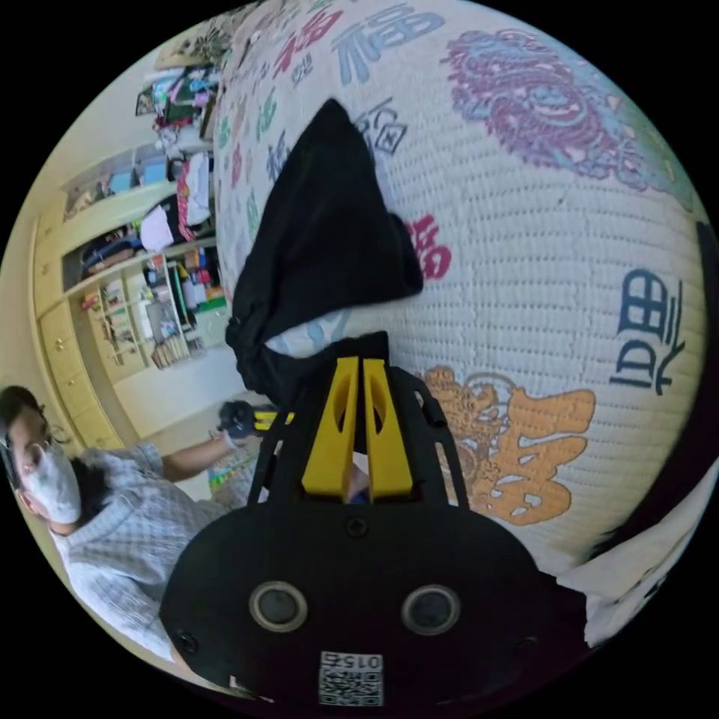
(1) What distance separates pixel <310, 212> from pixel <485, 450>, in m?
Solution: about 0.257 meters
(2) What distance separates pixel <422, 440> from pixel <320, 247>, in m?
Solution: about 0.187 meters
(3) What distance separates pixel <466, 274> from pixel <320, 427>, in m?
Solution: about 0.114 meters
